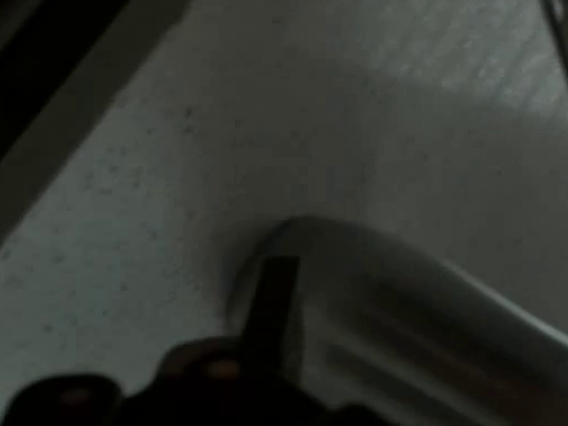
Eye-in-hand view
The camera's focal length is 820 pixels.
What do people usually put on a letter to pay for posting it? A postage stamp
How far does the point at (176, 205) lie from the point of view of this shot? Use inches. Close to 12.1 in.
Which is farther out, the point at (473, 201) or the point at (465, 383)? The farther one is the point at (473, 201).
What depth does the camera see the point at (420, 201) at? Use inches. It's 15.7 in away.
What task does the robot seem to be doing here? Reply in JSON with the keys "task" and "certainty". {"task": "reaching for or handling a shiny, rounded object on a pale speckled surface", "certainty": "low"}
what depth is the point at (10, 308) at
Use inches. I'd estimate 11.0 in.
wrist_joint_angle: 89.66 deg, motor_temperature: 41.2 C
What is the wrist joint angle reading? The wrist joint angle is 89.66 degrees.
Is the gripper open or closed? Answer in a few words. Hard to tell; too dark
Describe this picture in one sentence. A dim, blurry close-up shows a dark gripper part in front of a shiny, rounded greyish object, with a pale speckled surface behind it.
